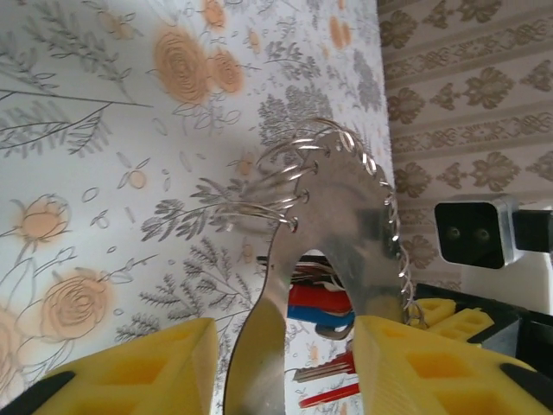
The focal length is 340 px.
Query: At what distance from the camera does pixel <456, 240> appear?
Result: 8.3 inches
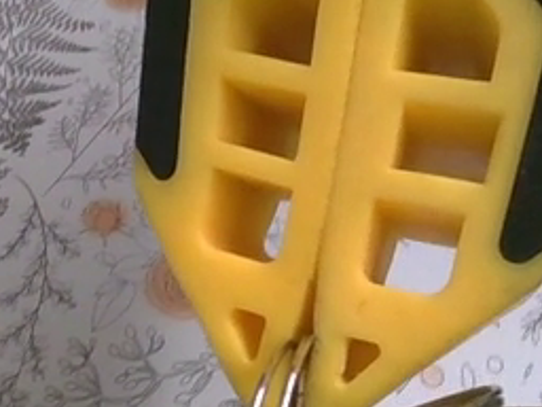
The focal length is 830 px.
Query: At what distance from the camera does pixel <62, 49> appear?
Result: 17.8 inches
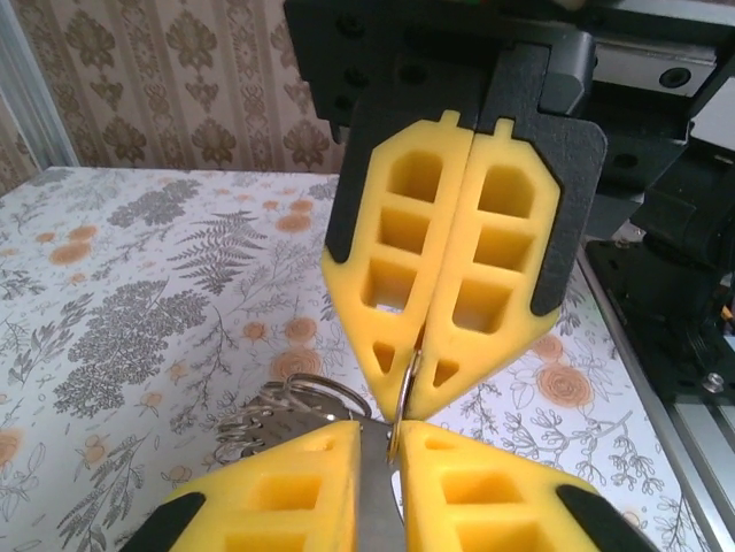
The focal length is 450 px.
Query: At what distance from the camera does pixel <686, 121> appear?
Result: 4.5 inches
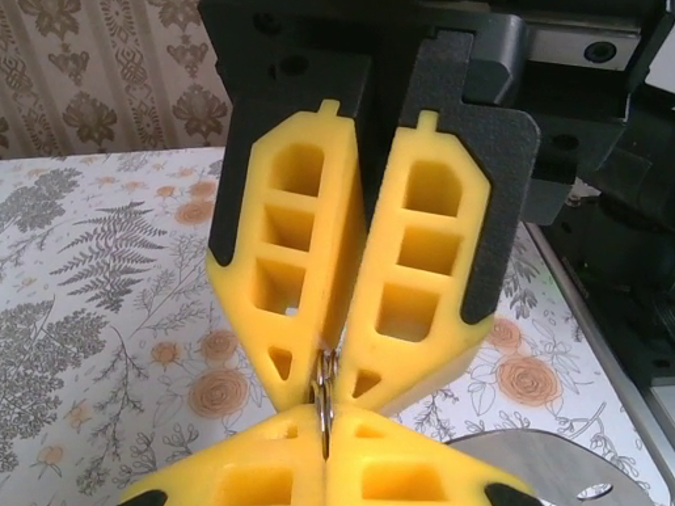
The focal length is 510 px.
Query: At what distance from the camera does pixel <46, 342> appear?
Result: 14.7 inches
